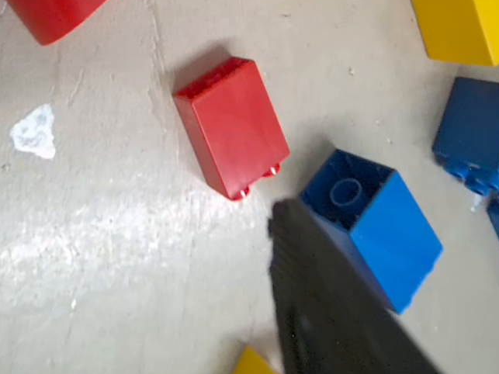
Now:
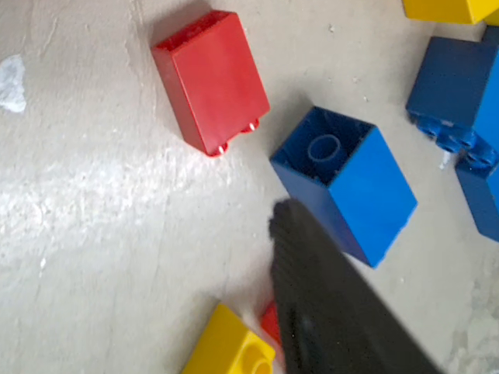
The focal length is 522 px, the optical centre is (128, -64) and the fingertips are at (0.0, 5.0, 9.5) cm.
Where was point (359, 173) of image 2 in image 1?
[381, 217]
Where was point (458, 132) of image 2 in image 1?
[485, 175]
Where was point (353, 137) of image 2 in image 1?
[374, 181]
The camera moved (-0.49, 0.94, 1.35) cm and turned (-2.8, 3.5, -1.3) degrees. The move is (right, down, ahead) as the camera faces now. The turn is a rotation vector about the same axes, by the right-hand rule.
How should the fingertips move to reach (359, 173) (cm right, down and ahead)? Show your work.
Same point in image 1: (381, 217)
Lens distortion: small
Without the rotation = (381, 217) rotated by (2.8, -3.5, 1.3) degrees = (331, 183)
Parallax in x = 331 - 359 = -28 px
Pixels from centre = 331 - 128 = 203 px
Depth = (focal length × move right - pixels from centre × move ahead) / parallax = (522 × (-0.49) - 203 × 1.35) / (-28) = (-255.78 - 274.05) / (-28) = -529.83 / (-28) = 18.9 cm
Right of the camera ≈ 8.4 cm
Down from the camera ≈ 8.1 cm
Offset = (right, down, depth) - fingertips = (8.4, 8.1, 18.9) - (0.0, 5.0, 9.5) = (8.4, 3.1, 9.4) cm
Is that point where the fingertips would close? no
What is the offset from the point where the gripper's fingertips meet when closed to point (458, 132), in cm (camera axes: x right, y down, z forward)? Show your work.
Same point in image 1: (485, 175)
Lens distortion: small
Without the rotation = (485, 175) rotated by (2.8, -3.5, 1.3) degrees = (429, 144)
Parallax in x = 429 - 458 = -29 px
Pixels from centre = 429 - 128 = 301 px
Depth = (focal length × move right - pixels from centre × move ahead) / parallax = (522 × (-0.49) - 301 × 1.35) / (-29) = (-255.78 - 406.35) / (-29) = -662.13 / (-29) = 22.8 cm
Right of the camera ≈ 14.5 cm
Down from the camera ≈ 8.0 cm
Offset = (right, down, depth) - fingertips = (14.5, 8.0, 22.8) - (0.0, 5.0, 9.5) = (14.5, 3.0, 13.3) cm
Is that point where the fingertips would close? no
